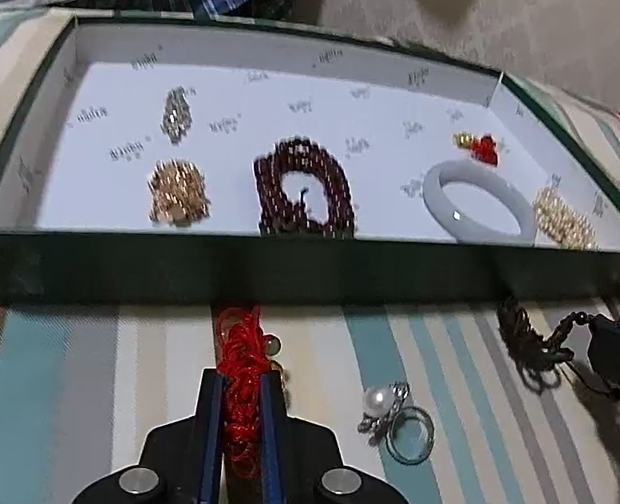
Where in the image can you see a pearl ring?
(396,420)

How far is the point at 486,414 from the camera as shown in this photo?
6.63 inches

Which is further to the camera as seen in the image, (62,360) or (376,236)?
(376,236)

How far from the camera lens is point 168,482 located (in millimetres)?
77

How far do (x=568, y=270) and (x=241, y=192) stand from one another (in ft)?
0.52

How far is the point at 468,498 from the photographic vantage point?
5.61 inches

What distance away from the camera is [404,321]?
0.628ft

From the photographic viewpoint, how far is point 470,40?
888mm

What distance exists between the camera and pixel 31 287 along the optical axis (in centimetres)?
14.6

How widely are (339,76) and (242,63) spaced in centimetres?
7.1

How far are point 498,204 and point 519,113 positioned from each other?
12.3 cm

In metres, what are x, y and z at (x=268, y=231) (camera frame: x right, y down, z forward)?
(-0.017, -0.009, 0.202)

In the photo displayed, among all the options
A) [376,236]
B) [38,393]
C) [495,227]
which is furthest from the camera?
[495,227]

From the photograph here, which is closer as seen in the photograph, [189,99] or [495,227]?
[495,227]

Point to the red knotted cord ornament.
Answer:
[239, 379]

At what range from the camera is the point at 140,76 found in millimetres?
288

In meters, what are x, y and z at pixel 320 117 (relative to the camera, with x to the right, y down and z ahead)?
(0.008, -0.082, 0.295)

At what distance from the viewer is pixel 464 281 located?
19.4 centimetres

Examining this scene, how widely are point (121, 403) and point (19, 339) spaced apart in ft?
0.14
